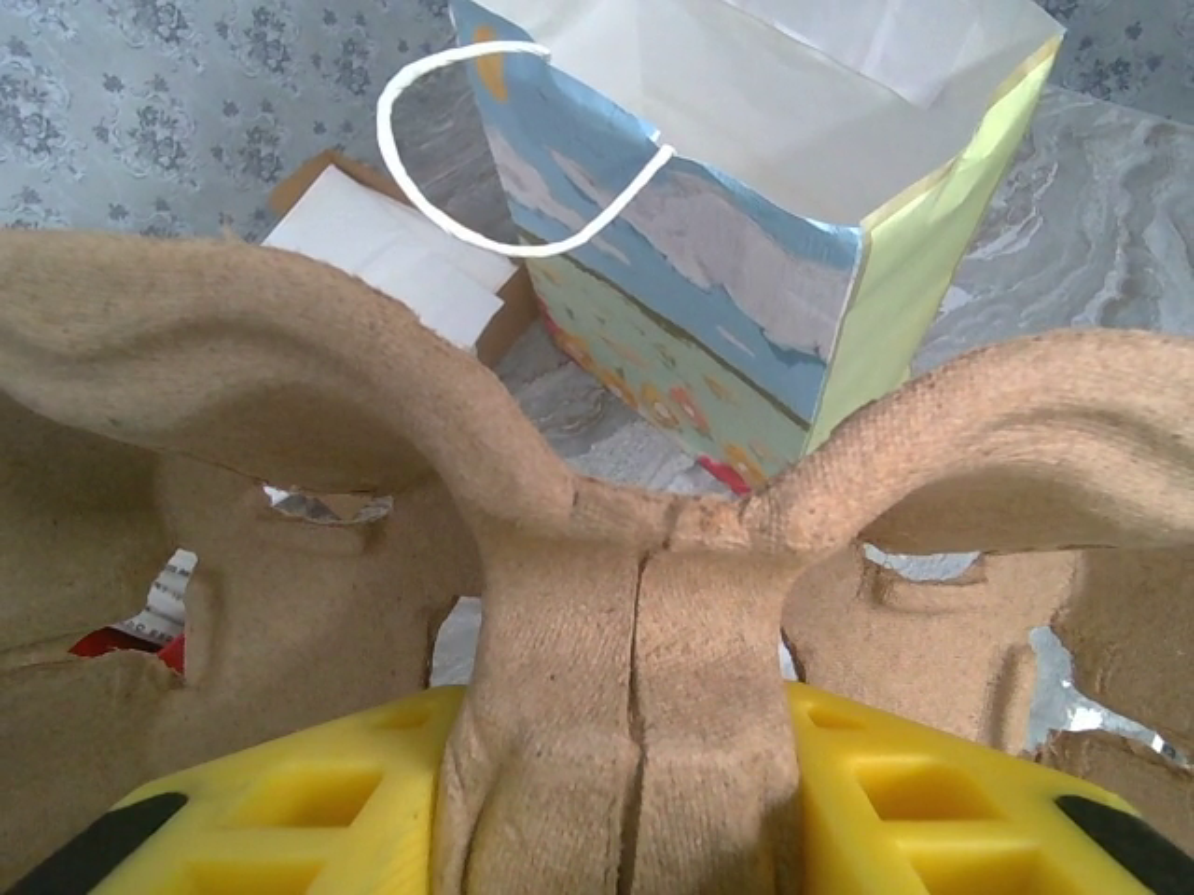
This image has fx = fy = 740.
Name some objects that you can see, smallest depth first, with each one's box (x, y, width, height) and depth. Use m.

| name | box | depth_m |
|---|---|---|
| red object | [698, 457, 54, 39] | 0.457 |
| white paper | [265, 166, 250, 183] | 0.505 |
| small cardboard box | [271, 151, 266, 216] | 0.507 |

